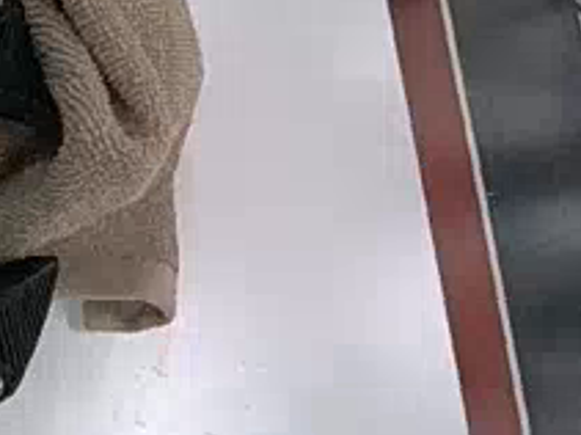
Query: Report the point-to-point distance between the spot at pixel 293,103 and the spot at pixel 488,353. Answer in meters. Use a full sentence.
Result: As the crow flies, the spot at pixel 293,103 to the spot at pixel 488,353 is 2.52 meters.
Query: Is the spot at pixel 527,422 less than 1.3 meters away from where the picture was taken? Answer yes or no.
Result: No.
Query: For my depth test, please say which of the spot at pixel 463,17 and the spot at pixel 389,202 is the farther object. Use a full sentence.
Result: Between the spot at pixel 463,17 and the spot at pixel 389,202, the object deeper in the scene is the spot at pixel 463,17.
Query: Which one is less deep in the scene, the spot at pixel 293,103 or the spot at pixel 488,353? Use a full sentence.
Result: Comparing how far the spot at pixel 293,103 and the spot at pixel 488,353 are from the camera, the nearer is the spot at pixel 293,103.
